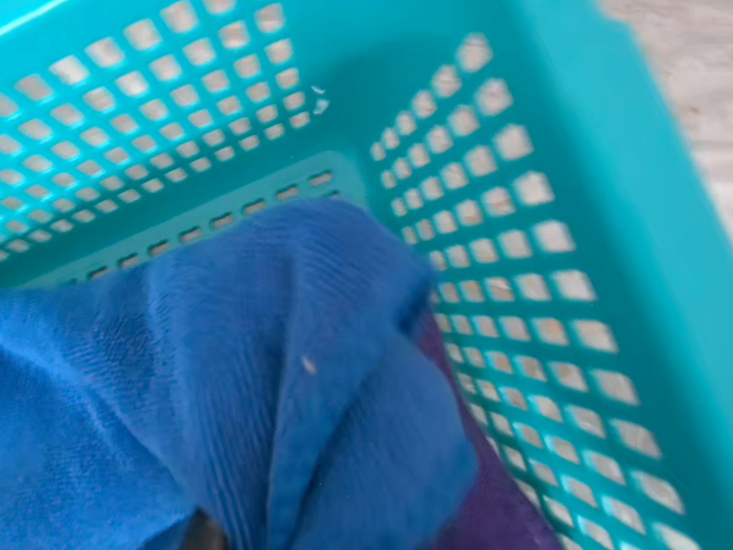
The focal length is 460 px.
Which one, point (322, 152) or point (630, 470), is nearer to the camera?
point (630, 470)

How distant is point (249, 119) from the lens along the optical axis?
0.149 meters

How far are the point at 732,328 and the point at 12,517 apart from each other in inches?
6.67

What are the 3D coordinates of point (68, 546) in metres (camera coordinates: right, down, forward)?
(-0.079, 0.068, 0.112)

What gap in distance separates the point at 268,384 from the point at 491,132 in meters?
0.073

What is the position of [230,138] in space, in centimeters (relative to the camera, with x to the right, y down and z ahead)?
(-4.9, -4.6, 15.4)

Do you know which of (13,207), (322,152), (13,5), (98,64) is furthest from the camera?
(322,152)

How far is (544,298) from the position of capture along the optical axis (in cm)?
12.3

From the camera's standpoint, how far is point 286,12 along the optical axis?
0.114 m

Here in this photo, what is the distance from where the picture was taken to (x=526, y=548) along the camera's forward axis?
146mm

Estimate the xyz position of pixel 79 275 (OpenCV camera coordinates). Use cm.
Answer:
(-12.6, 0.1, 17.9)

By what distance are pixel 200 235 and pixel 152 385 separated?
0.085 meters

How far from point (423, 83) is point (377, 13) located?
2.2 centimetres

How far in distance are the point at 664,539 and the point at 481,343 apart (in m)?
0.057

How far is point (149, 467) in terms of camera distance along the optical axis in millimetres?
113

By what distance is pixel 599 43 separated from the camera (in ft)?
0.295

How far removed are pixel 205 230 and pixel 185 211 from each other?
0.038 ft

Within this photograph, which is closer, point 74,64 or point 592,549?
point 74,64

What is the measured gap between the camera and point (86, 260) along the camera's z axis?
0.588 ft

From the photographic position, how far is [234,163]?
16.7 cm

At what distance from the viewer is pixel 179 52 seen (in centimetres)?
10.9

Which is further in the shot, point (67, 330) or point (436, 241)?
point (436, 241)

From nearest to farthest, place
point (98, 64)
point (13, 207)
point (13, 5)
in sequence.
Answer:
point (13, 5), point (98, 64), point (13, 207)
